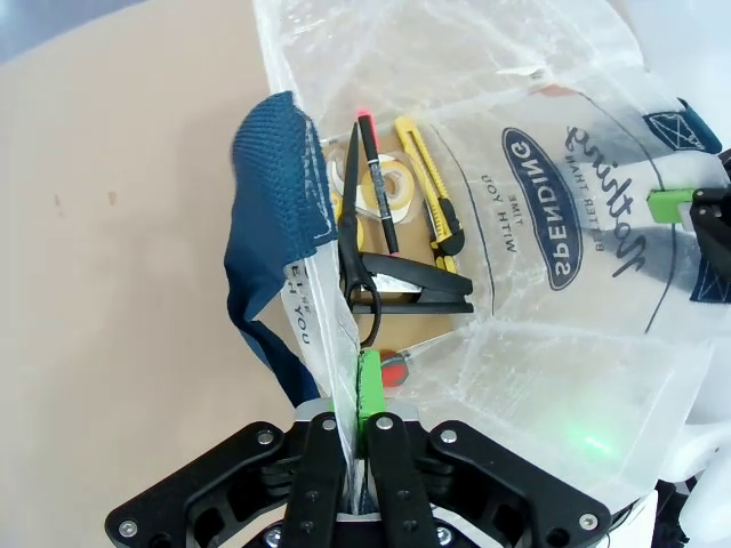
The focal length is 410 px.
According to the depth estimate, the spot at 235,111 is 34cm from the camera.
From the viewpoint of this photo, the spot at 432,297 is 38cm away.
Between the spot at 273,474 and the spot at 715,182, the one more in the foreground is the spot at 273,474.
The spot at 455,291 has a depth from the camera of 38cm.
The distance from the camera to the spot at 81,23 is 28cm.
